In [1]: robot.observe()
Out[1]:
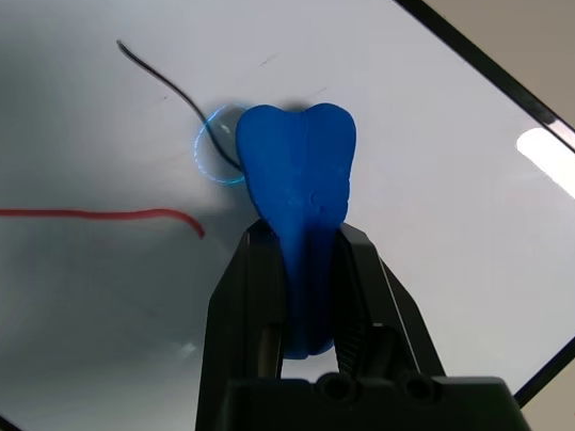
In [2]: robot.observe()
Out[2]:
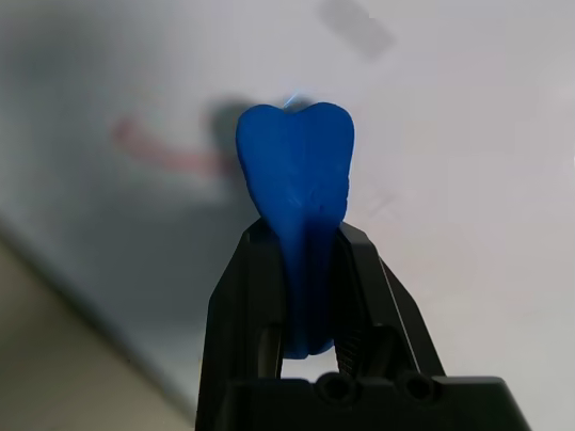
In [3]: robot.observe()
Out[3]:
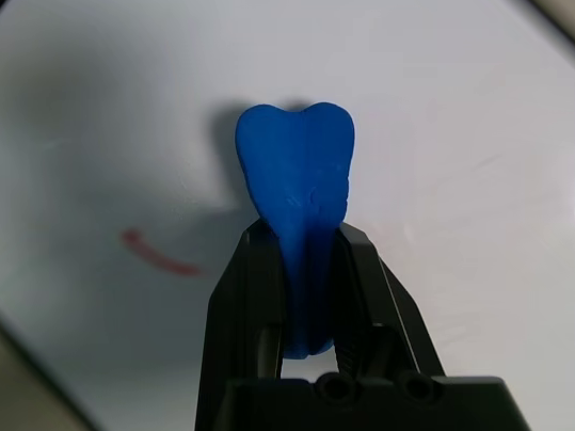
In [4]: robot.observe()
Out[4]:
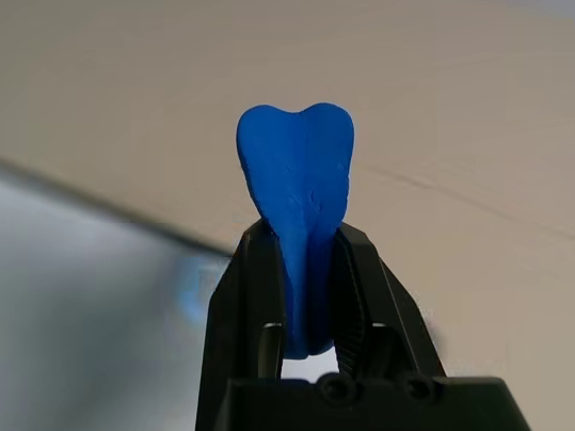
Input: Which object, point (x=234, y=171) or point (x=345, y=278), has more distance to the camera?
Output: Point (x=234, y=171) is further away.
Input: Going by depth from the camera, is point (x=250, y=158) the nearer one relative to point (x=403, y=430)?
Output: Nope.
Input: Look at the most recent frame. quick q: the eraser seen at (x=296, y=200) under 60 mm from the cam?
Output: Nope.
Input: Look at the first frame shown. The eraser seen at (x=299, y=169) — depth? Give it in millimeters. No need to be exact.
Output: It's 116 mm away.
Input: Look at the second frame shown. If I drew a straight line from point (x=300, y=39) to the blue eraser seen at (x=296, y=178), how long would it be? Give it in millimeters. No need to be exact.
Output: They're about 47 mm apart.
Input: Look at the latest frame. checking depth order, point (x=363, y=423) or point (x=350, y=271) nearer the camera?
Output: Point (x=363, y=423), by the look of it.
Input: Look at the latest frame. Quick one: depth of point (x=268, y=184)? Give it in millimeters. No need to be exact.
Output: Roughly 113 mm.
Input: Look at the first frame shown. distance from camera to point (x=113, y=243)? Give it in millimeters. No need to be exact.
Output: Close to 153 mm.
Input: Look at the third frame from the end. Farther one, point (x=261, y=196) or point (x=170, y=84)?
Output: Point (x=170, y=84), I'd say.
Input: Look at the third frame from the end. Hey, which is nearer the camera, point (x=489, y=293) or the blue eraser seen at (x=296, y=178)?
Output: The blue eraser seen at (x=296, y=178) is closer.
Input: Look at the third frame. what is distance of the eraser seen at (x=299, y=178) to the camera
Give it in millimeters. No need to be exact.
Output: Its depth is about 119 mm.
